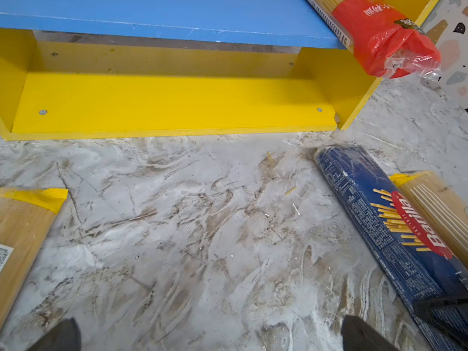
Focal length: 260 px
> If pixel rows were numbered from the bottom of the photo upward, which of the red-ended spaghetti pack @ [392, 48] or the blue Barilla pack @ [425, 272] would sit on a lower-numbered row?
the blue Barilla pack
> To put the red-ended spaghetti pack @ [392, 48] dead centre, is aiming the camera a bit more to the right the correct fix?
yes
